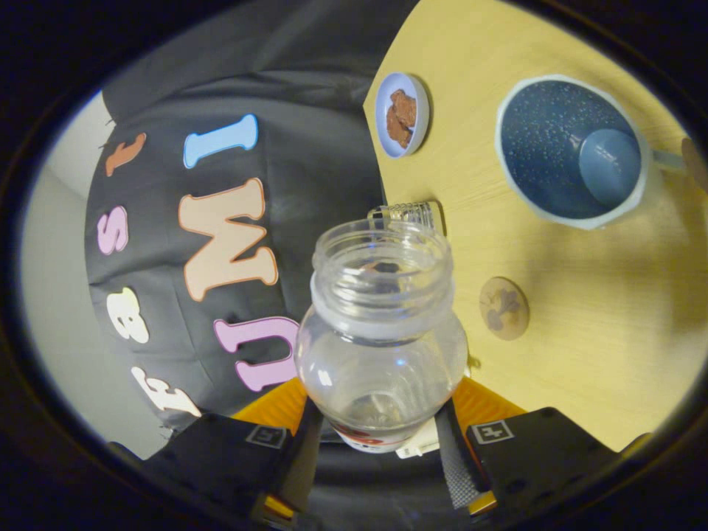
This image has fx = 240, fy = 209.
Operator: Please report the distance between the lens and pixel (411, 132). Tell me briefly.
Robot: The z-distance from the camera to pixel (411, 132) is 0.323 meters.
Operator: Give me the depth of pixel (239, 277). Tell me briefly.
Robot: Measured from the camera, pixel (239, 277) is 0.662 meters away.
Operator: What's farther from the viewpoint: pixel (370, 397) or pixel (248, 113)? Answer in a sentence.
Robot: Of pixel (370, 397) and pixel (248, 113), the one with the larger depth is pixel (248, 113).
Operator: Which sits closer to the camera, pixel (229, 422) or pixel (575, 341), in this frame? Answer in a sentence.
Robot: Of pixel (229, 422) and pixel (575, 341), the camera is closer to pixel (229, 422).
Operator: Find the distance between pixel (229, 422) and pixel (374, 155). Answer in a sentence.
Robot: The segment joining pixel (229, 422) and pixel (374, 155) has a length of 0.754 meters.
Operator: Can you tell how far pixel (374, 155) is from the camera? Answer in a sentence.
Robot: From where the picture was taken, pixel (374, 155) is about 0.660 meters away.
